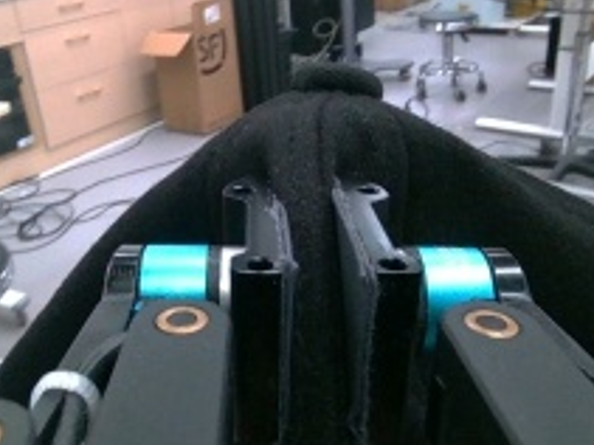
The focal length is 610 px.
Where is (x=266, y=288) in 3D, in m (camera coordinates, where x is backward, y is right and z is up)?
(-0.079, -0.004, -0.008)

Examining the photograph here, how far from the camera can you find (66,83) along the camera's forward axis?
2785mm

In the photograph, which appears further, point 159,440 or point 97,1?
point 97,1

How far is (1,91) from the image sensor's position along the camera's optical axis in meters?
2.530

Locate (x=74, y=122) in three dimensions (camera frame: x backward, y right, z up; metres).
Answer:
(-2.879, -1.085, 0.487)

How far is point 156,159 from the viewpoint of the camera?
112.71 inches

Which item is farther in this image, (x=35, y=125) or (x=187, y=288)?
(x=35, y=125)

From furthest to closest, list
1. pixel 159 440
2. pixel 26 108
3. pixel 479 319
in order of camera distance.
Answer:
pixel 26 108, pixel 479 319, pixel 159 440

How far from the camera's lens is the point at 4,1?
2440 millimetres

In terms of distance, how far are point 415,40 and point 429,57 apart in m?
0.467

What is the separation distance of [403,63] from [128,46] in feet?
5.686

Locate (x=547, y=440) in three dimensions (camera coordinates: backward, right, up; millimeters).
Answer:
(-56, 22, -19)

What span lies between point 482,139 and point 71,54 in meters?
1.975

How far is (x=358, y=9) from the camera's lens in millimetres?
4225

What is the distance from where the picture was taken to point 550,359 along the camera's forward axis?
6.7 centimetres

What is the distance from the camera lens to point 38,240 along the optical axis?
7.140ft

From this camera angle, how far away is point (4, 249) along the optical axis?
1.161 metres

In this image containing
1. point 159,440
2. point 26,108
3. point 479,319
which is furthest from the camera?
point 26,108

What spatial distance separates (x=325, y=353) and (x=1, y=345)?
1.774 metres

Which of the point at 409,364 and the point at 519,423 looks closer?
the point at 519,423

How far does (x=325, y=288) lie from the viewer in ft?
0.309

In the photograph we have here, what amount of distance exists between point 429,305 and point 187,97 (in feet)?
10.248

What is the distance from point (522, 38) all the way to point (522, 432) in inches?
201.99
